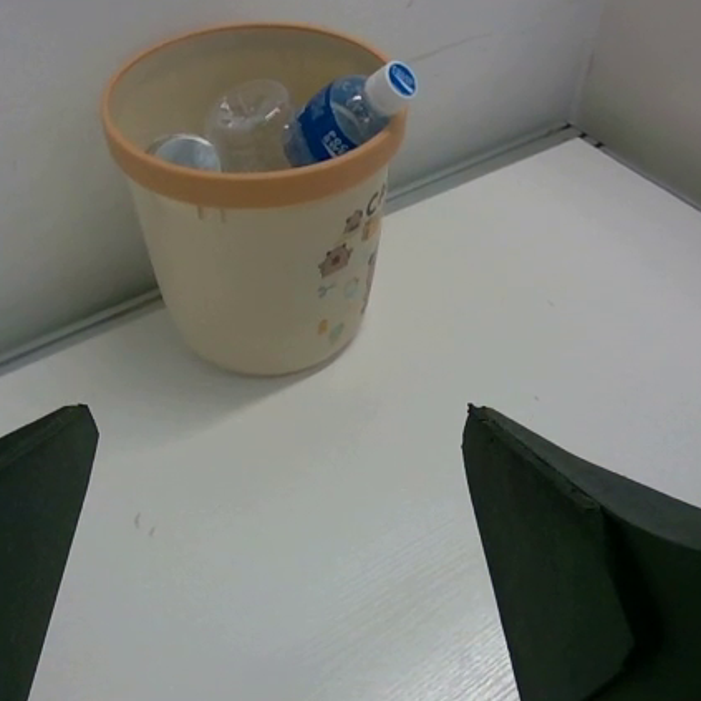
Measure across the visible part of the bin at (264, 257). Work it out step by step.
Real size ≈ 21.4 cm
Edge pixels: (144, 236), (398, 148)
Apparent size = √((398 - 144)² + (236 - 148)²) = 269 px
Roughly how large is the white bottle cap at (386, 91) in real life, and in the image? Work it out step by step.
Real size ≈ 3.5 cm
Edge pixels: (370, 102), (412, 75)
Apparent size = √((412 - 370)² + (102 - 75)²) = 50 px
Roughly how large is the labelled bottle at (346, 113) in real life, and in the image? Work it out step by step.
Real size ≈ 10.5 cm
Edge pixels: (283, 145), (415, 79)
Apparent size = √((415 - 283)² + (145 - 79)²) = 148 px
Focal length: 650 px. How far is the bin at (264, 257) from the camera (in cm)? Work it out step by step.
Distance = focal length · real size / apparent size = 650 · 21.4 / 269 = 51.7 cm
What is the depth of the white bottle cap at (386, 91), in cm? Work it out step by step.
Distance = focal length · real size / apparent size = 650 · 3.5 / 50 = 45.5 cm
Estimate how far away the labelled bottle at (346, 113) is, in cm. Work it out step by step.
Distance = focal length · real size / apparent size = 650 · 10.5 / 148 = 46.1 cm
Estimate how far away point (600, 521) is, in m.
0.082
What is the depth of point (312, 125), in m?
0.494
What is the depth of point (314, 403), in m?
0.613
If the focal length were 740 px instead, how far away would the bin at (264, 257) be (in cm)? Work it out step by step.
Distance = focal length · real size / apparent size = 740 · 21.4 / 269 = 58.9 cm
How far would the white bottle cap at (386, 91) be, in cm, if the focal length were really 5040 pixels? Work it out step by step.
Distance = focal length · real size / apparent size = 5040 · 3.5 / 50 = 352.8 cm
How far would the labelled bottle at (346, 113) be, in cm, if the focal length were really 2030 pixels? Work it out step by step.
Distance = focal length · real size / apparent size = 2030 · 10.5 / 148 = 144.0 cm
